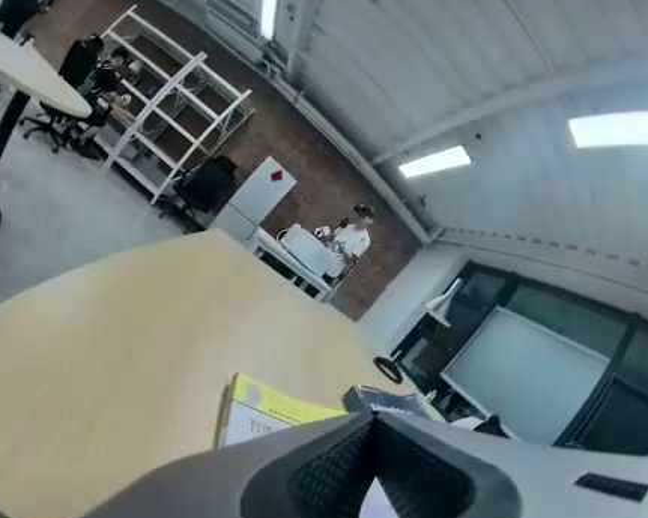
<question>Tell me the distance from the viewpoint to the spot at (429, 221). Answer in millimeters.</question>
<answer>about 4055 millimeters</answer>
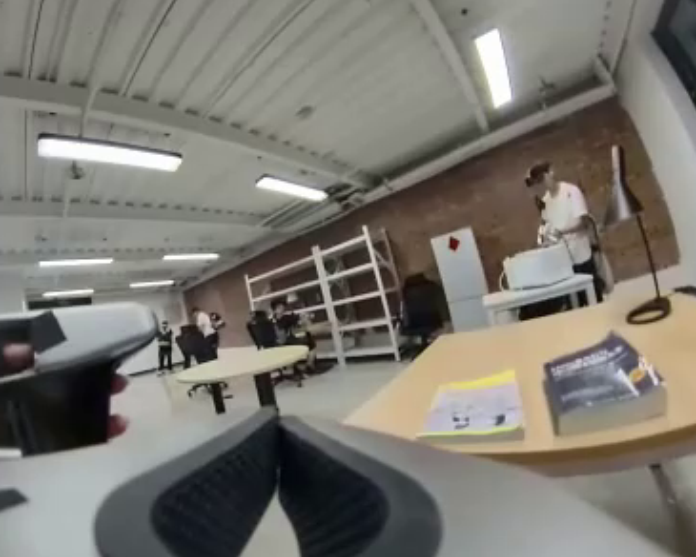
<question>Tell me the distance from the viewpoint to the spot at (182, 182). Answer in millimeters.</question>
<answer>about 2976 millimeters</answer>
